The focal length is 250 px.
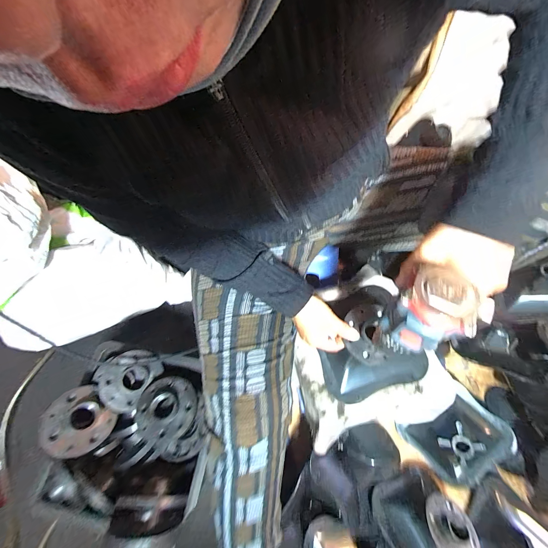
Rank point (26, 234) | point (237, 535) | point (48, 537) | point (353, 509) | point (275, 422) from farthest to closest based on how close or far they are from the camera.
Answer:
point (48, 537)
point (353, 509)
point (26, 234)
point (237, 535)
point (275, 422)

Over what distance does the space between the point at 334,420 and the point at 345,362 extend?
99 mm

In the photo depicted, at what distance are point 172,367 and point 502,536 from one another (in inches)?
28.90

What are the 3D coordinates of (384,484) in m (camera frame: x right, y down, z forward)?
(0.238, 0.454, 0.548)

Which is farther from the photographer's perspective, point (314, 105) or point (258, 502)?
point (258, 502)

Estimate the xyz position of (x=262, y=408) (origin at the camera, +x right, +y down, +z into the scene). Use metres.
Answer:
(-0.015, 0.182, 0.343)

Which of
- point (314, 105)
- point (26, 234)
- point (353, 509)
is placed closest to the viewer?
point (314, 105)

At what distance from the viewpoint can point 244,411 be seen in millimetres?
335

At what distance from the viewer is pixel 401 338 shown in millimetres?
247

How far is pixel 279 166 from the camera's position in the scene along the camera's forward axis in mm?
196

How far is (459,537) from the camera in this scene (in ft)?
1.454

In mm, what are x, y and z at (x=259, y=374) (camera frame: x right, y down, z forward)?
(-20, 142, 356)

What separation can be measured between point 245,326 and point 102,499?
1.065 feet

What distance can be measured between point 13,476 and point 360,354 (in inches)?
37.12

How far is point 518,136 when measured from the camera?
7.94 inches

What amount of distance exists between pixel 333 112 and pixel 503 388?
32.28 inches

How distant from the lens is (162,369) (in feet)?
1.567

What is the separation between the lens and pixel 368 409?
1.427 ft

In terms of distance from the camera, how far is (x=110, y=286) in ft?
2.060

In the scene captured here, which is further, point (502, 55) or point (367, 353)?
point (502, 55)

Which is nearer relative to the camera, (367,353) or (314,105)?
(314,105)

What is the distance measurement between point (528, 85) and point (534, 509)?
824 mm

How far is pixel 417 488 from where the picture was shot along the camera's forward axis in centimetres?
54.3
